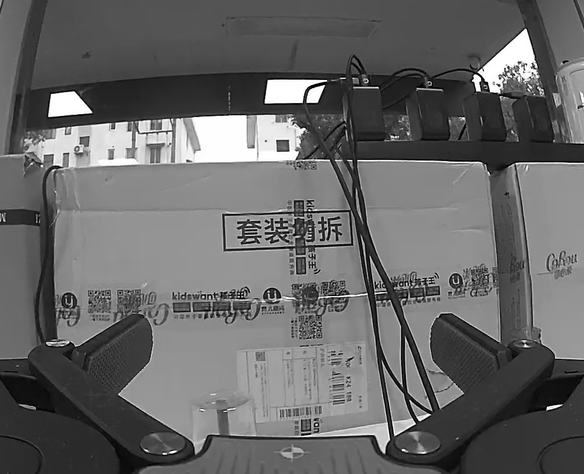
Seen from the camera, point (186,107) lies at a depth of 146 in.
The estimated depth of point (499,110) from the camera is 20 in.
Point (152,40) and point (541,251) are 131 in apart.
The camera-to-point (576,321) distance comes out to 18 in.
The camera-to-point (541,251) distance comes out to 19 in.
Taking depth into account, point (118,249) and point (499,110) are 19 in apart.
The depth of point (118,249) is 16 in.
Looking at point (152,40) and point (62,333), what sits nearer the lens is point (62,333).
